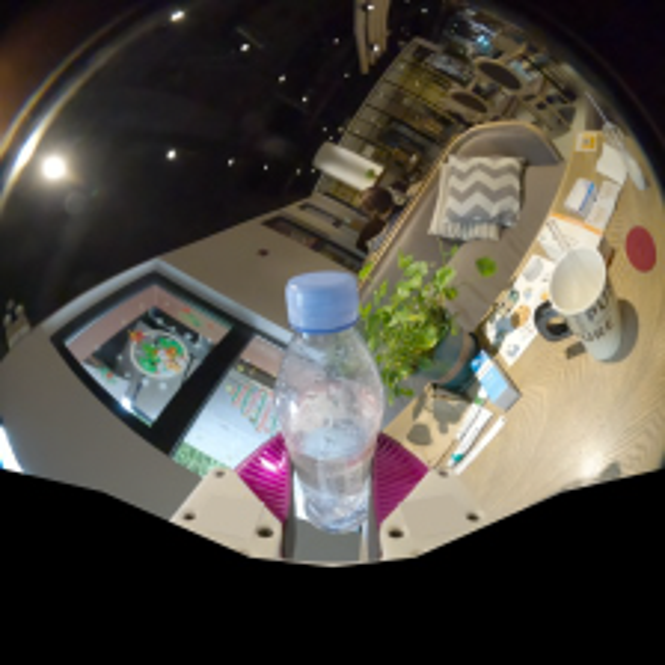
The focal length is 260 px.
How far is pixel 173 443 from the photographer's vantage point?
3.039ft

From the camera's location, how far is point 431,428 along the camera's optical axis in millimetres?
459

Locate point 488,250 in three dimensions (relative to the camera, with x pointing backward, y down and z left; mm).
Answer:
(-965, -357, -685)

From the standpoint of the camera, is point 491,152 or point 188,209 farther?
point 188,209

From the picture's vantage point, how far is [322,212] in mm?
5437

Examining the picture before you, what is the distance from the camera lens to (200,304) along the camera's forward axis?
176.3 centimetres

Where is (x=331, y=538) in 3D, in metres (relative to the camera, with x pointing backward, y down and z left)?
(-0.778, 0.825, 0.012)

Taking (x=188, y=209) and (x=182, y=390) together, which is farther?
(x=188, y=209)

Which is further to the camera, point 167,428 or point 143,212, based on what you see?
point 143,212

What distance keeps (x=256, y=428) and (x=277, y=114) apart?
3.648 m

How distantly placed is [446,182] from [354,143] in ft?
17.007

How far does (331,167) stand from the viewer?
171.51 inches

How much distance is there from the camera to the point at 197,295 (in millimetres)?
1824

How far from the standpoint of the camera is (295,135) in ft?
10.674

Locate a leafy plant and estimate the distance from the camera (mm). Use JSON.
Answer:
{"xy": [411, 310], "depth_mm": 417}

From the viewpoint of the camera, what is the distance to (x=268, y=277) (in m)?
2.380

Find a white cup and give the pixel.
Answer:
[577, 283]

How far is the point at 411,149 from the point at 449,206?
17.047ft

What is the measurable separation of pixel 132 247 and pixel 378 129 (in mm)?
5662
